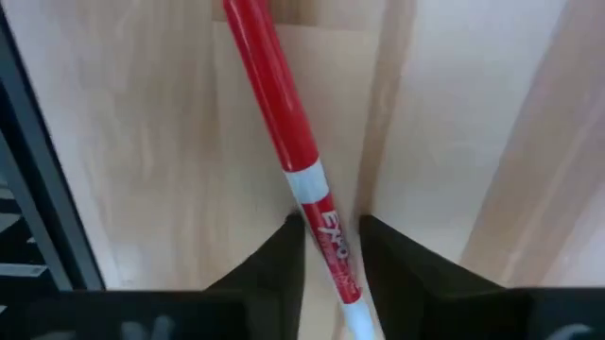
How big is the sideways gap from the hand to the red marker @ (284, 123), and which way? (in millimetres) Answer: 15 mm left
Range to the red marker @ (284, 123)? (in millimetres) Answer: About 78 mm
From the end effector's own viewpoint, up or down to point at the red marker @ (284, 123)? Answer: Up
